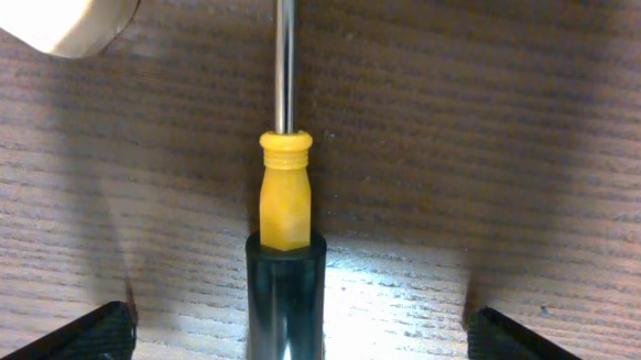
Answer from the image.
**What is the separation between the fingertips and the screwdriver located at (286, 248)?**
29 mm

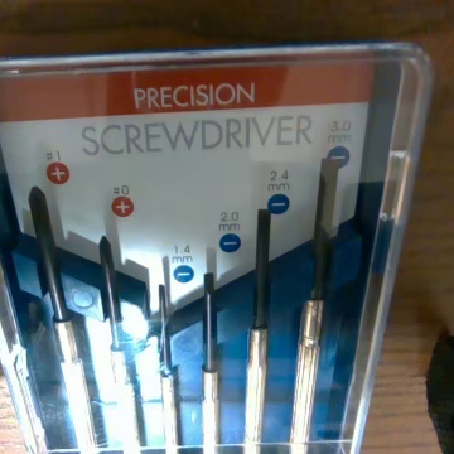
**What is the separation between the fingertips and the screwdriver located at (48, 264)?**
40 mm

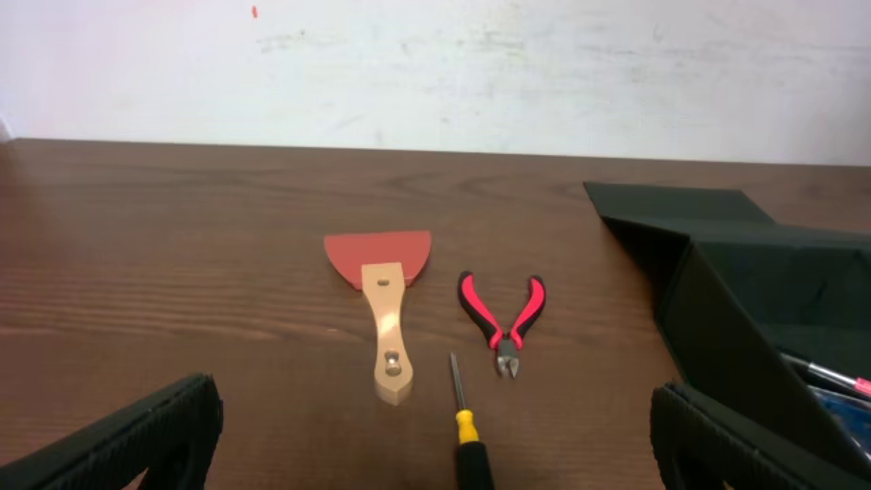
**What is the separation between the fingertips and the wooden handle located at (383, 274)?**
275 mm

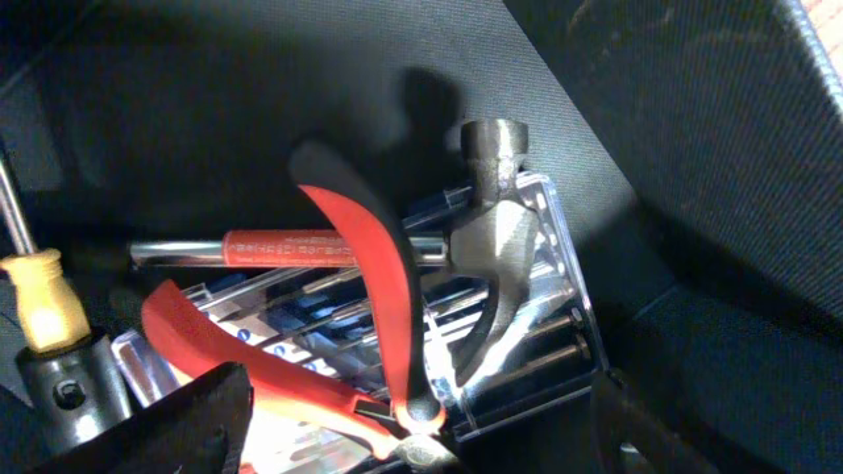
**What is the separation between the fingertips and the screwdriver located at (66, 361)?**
84 mm

